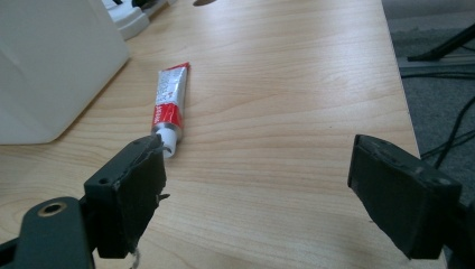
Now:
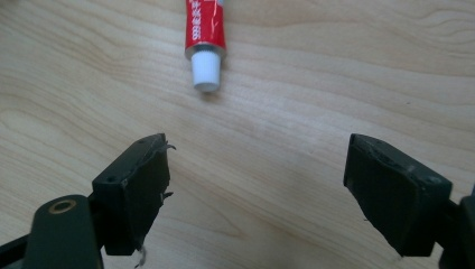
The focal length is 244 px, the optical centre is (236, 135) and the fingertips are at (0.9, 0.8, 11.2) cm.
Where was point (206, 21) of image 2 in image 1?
[164, 112]
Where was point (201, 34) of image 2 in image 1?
[160, 119]
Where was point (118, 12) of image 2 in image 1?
[116, 133]
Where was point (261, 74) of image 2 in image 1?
[210, 140]
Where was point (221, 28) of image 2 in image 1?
[176, 116]
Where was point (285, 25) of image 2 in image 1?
[225, 109]
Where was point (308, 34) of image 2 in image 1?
[242, 109]
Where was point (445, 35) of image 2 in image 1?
[340, 84]
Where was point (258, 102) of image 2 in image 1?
[209, 158]
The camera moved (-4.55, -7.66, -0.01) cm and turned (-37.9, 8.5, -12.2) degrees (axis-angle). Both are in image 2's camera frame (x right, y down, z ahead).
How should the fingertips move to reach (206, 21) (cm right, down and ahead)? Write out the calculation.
In image 1: (164, 112)
Lens distortion: small
Corrected for the turn = (164, 112) rotated by (37.9, -8.5, 12.2) degrees = (114, -136)
Parallax in y = -136 - 21 = -157 px
Pixels from centre = -136 - 135 = -271 px
Depth = (focal length * move down - pixels from centre * move ahead) / parallax = (244 * (-7.66) - (-271) * (-0.01)) / (-157) = (-1869.04 - 2.71) / (-157) = -1871.75 / (-157) = 11.9 cm
Right of the camera = (x - centre x) * depth / focal length = (206 - 236) * 11.9 / 244 = -1.5 cm
Down from the camera = (y - centre y) * depth / focal length = (21 - 135) * 11.9 / 244 = -5.6 cm
Offset = (right, down, depth) - fingertips = (-1.5, -5.6, 11.9) - (0.9, 0.8, 11.2) = (-2.4, -6.4, 0.7) cm
Between the fingers? no
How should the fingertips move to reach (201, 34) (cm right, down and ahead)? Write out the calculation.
In image 1: (160, 119)
Lens distortion: small
Corrected for the turn = (160, 119) rotated by (37.9, -8.5, 12.2) degrees = (108, -124)
Parallax in y = -124 - 34 = -158 px
Pixels from centre = -124 - 135 = -259 px
Depth = (focal length * move down - pixels from centre * move ahead) / parallax = (244 * (-7.66) - (-259) * (-0.01)) / (-158) = (-1869.04 - 2.59) / (-158) = -1871.63 / (-158) = 11.8 cm
Right of the camera = (x - centre x) * depth / focal length = (201 - 236) * 11.8 / 244 = -1.7 cm
Down from the camera = (y - centre y) * depth / focal length = (34 - 135) * 11.8 / 244 = -4.9 cm
Offset = (right, down, depth) - fingertips = (-1.7, -4.9, 11.8) - (0.9, 0.8, 11.2) = (-2.6, -5.7, 0.6) cm
Between the fingers? no
